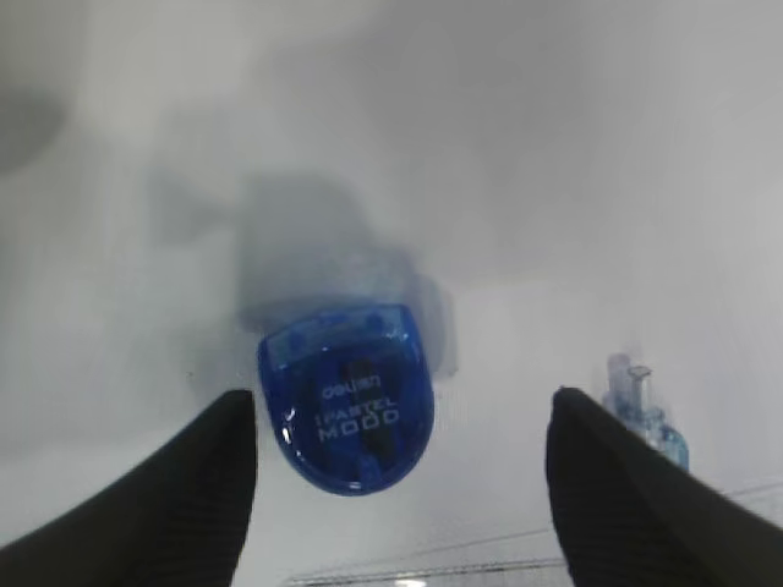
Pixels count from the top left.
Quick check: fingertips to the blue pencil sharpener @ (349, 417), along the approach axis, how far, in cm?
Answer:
0.7 cm
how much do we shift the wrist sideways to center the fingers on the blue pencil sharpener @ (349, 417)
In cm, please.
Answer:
1.2 cm left
